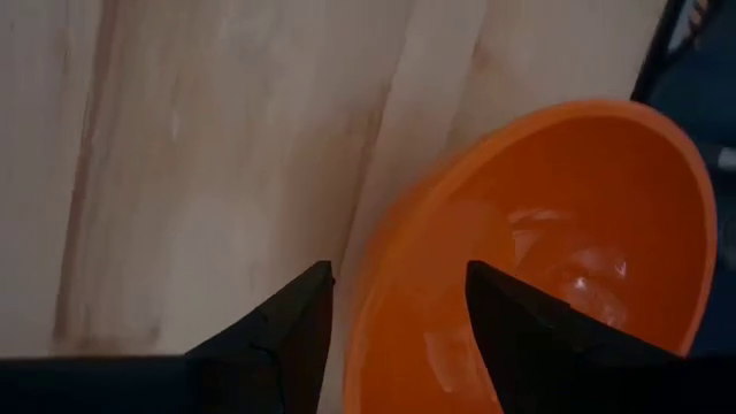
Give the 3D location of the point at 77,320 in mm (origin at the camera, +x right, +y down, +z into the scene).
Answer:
(-145, 54, 183)

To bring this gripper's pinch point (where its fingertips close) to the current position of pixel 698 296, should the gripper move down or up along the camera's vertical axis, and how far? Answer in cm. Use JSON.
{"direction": "down", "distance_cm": 2.8}

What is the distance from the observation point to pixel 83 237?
0.573 ft

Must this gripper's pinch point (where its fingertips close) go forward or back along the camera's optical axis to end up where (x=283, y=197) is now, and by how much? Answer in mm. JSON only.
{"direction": "forward", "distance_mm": 96}

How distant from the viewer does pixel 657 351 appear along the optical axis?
0.060 meters

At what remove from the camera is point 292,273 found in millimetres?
219

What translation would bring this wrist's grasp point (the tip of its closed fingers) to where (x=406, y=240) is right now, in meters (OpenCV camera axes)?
(0.003, -0.008, 0.022)

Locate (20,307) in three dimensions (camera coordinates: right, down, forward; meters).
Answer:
(-0.164, 0.045, 0.173)

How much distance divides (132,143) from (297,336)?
15.6 centimetres

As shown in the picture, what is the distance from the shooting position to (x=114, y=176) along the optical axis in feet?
0.569

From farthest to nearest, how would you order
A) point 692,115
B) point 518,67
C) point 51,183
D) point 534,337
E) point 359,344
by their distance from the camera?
1. point 692,115
2. point 518,67
3. point 51,183
4. point 359,344
5. point 534,337

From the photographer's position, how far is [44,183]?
164 millimetres

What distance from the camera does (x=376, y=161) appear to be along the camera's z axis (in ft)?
0.724

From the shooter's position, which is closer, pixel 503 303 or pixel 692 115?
pixel 503 303

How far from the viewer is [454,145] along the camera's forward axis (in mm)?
238

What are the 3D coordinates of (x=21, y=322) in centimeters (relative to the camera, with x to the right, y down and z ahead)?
(-16.5, 5.3, 17.4)

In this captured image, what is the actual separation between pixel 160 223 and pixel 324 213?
85 millimetres

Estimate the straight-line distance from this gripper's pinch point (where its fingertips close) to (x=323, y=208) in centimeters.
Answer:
11.5

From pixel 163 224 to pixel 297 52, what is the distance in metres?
0.110

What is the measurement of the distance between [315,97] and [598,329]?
17.1cm

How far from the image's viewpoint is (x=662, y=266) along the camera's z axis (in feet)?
0.691

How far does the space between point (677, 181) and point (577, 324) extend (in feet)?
0.583

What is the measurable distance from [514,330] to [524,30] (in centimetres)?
22.2

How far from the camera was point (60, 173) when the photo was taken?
0.542ft

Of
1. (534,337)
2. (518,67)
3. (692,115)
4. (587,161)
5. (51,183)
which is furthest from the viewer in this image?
(692,115)

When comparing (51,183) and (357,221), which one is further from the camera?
(357,221)

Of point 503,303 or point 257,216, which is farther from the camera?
point 257,216
